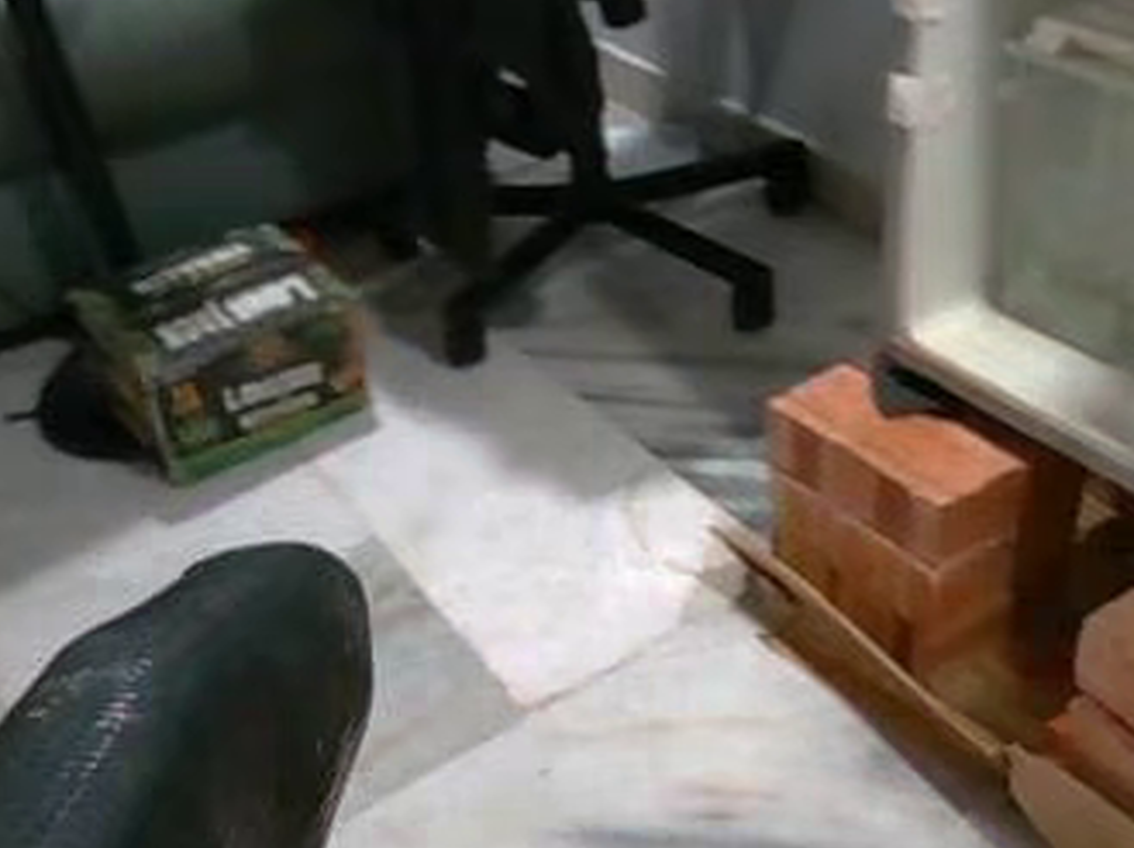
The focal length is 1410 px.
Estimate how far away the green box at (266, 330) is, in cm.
132.9
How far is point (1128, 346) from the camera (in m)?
1.02
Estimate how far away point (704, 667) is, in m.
1.15
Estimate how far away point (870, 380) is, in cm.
111.6
